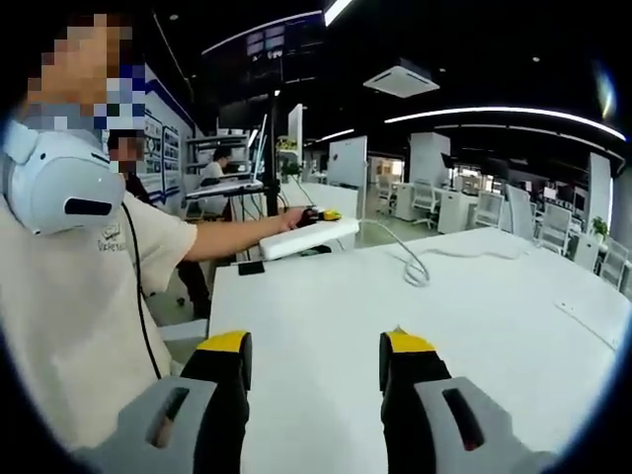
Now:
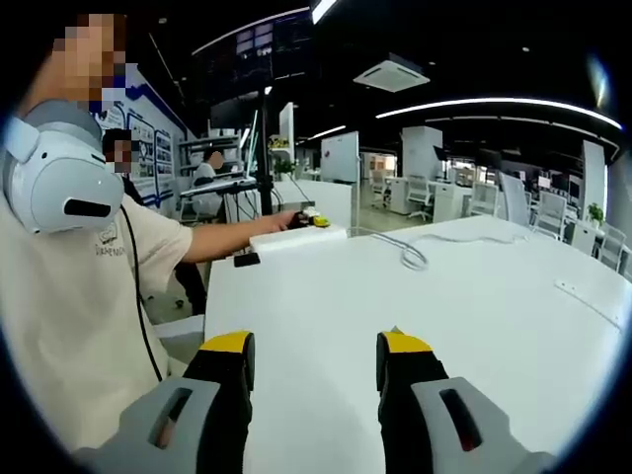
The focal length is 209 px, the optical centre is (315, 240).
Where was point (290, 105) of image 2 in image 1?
[300, 106]
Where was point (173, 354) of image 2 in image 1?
[177, 358]
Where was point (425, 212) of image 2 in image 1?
[430, 220]
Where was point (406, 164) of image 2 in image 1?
[413, 170]
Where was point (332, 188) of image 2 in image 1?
[338, 192]
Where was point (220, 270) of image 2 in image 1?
[225, 277]
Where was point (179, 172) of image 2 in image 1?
[186, 169]
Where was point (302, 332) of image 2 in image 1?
[304, 346]
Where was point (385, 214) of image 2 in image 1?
[390, 220]
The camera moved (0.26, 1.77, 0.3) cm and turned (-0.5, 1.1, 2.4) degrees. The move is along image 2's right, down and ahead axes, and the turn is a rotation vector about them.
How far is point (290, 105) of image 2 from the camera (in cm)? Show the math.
Match in image 1: (300, 106)
Lens distortion: too large to triangulate
Estimated depth ≈ 292.4 cm
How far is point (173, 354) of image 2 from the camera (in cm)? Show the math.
Match in image 1: (177, 358)
Lens distortion: too large to triangulate
Estimated depth ≈ 27.7 cm
